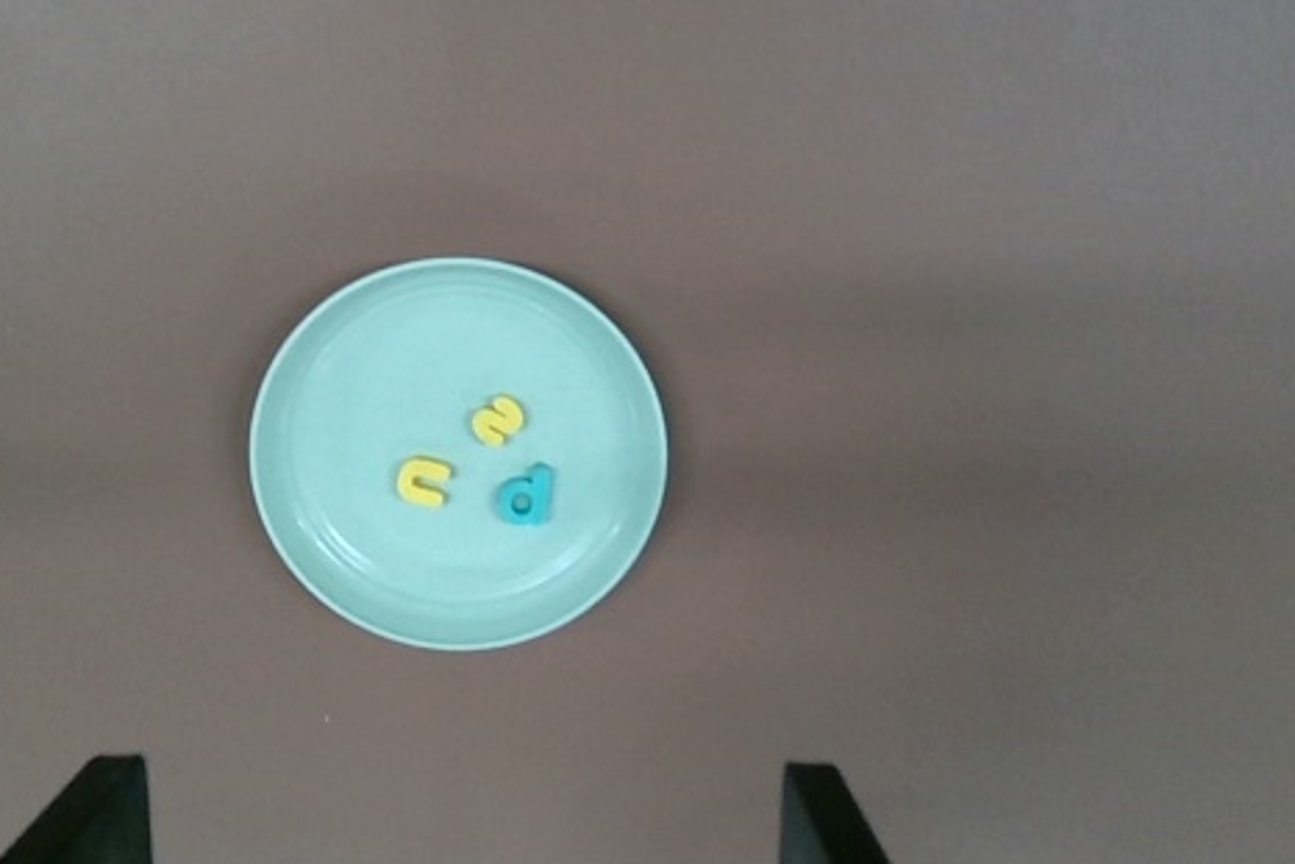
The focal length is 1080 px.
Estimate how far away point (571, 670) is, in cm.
57.6
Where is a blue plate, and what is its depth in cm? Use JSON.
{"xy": [457, 518], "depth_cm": 54.5}
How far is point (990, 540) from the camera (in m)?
0.559
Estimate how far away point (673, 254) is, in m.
0.515
